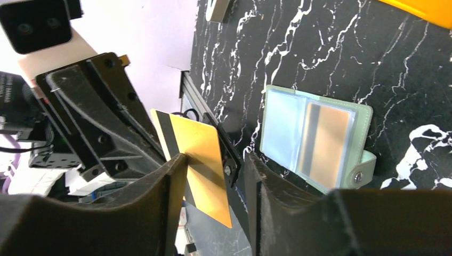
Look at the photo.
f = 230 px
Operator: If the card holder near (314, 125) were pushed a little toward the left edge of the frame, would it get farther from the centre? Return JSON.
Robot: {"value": "no"}
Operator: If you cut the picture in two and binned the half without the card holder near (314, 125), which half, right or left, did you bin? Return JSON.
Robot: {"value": "left"}
